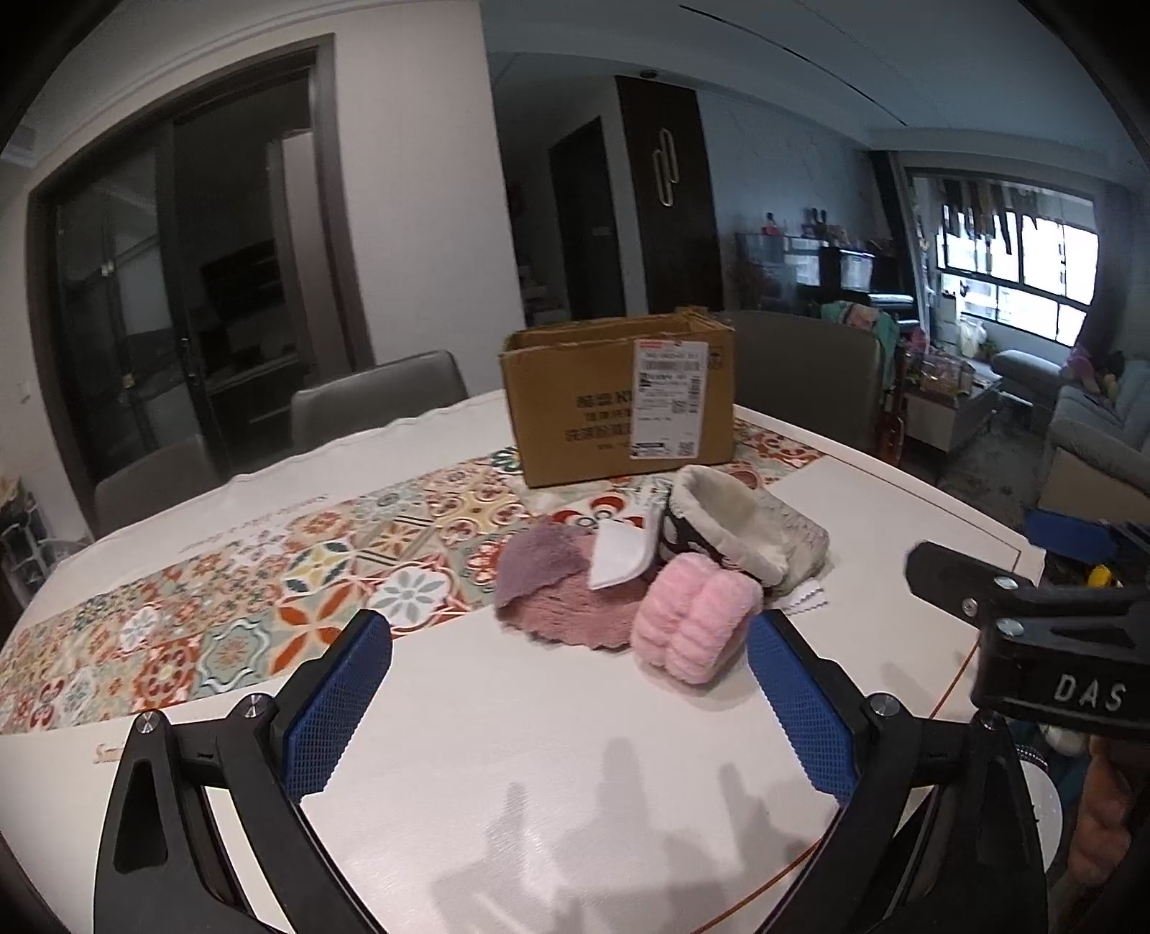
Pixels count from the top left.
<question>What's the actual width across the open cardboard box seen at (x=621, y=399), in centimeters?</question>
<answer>The open cardboard box seen at (x=621, y=399): about 23.4 centimeters.</answer>
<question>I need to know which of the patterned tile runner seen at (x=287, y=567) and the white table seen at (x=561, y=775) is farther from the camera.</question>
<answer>Looks like the patterned tile runner.</answer>
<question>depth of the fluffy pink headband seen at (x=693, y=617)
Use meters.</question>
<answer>Around 0.217 meters.</answer>
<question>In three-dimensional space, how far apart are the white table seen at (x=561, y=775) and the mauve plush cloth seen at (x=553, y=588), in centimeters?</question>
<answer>12.6 centimeters or so.</answer>
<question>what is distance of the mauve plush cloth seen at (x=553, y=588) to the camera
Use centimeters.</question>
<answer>It's 29.2 centimeters away.</answer>
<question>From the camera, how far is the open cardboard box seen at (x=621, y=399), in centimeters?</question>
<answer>Maybe 43.2 centimeters.</answer>
